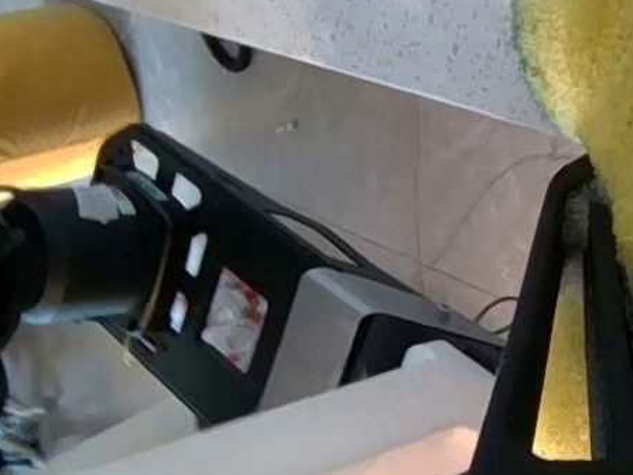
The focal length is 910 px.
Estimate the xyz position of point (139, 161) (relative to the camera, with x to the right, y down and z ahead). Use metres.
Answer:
(-0.116, -0.051, 0.666)

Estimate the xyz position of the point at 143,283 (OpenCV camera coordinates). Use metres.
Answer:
(-0.106, 0.030, 0.630)

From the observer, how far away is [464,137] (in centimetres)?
158.1

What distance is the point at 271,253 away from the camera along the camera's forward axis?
58.2 centimetres

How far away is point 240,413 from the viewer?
1.966 feet

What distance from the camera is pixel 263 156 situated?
2062 mm

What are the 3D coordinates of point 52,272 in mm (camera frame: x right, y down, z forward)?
(-150, 21, 591)

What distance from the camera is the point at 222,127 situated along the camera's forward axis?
2.145 m

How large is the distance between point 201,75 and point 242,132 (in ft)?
0.562

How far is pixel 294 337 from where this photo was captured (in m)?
0.562

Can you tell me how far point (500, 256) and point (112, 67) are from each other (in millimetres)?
1169

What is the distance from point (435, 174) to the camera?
166.4 cm

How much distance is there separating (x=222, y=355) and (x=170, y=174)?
12.9 centimetres

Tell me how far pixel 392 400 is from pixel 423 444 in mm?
27

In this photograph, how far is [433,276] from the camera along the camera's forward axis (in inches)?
68.87

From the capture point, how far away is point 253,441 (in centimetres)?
37.3
